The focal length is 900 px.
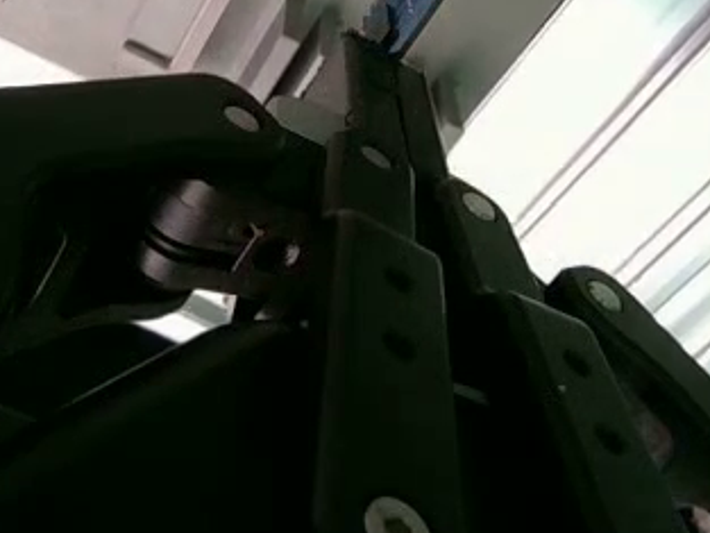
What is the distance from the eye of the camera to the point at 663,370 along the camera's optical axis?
114mm

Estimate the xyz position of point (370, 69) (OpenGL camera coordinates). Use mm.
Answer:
(3, 33, -149)

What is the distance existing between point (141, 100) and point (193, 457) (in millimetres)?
48

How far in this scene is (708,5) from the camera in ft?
0.75

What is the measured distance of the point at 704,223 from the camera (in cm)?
27.1

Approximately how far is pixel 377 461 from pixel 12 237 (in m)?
0.04

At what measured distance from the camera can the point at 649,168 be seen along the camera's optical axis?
0.26 metres

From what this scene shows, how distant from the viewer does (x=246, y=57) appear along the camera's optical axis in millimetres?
228

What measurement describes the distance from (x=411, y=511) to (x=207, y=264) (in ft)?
0.16

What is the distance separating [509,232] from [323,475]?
6.7cm

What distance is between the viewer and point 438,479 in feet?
0.24

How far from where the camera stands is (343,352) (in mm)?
81

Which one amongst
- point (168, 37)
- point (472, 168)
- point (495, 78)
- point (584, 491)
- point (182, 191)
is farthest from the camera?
point (472, 168)

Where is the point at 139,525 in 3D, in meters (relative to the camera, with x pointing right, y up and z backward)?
(-0.015, -0.018, -0.065)

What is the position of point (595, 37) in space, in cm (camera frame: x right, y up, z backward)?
(6.3, 6.0, -23.3)

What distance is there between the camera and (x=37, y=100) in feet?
0.31

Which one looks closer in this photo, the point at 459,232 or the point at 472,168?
the point at 459,232

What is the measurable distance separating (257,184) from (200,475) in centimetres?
4.6

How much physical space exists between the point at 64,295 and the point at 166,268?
0.041ft

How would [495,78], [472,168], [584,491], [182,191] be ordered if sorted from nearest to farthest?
[584,491]
[182,191]
[495,78]
[472,168]

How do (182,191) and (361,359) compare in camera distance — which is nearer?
(361,359)

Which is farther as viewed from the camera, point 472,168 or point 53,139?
point 472,168

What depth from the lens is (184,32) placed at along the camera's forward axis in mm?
215
